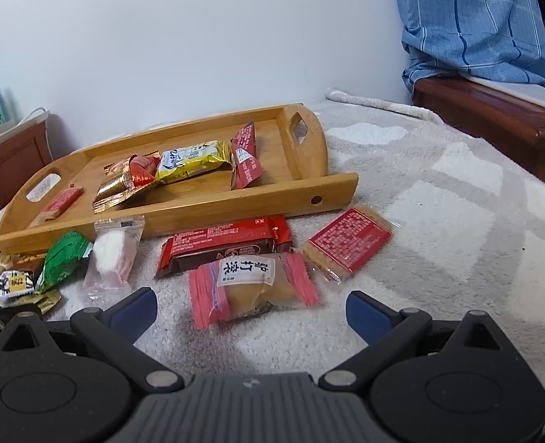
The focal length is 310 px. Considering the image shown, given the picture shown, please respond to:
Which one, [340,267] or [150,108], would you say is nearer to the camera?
[340,267]

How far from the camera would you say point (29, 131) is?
55.5cm

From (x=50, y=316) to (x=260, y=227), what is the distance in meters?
0.173

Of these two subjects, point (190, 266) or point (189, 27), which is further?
point (189, 27)

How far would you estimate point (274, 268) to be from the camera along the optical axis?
0.164 m

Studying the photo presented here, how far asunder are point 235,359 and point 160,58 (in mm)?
710

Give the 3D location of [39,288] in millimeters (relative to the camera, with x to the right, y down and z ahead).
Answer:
(-185, 54, 188)

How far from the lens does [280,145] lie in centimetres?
33.2

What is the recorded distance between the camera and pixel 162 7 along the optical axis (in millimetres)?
555

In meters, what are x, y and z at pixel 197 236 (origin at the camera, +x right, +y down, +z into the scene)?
(-0.051, 0.010, 0.203)

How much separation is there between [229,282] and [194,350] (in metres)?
0.044

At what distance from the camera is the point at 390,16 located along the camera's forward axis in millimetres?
576

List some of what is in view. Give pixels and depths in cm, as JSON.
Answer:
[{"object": "pink-ended pastry wrapper", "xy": [251, 288], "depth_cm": 15.6}]

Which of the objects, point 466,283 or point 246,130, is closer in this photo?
point 466,283

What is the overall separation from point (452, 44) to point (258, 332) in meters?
0.696

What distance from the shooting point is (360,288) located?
0.562 ft

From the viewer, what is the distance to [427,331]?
80 millimetres

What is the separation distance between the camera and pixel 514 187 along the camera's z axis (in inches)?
9.40
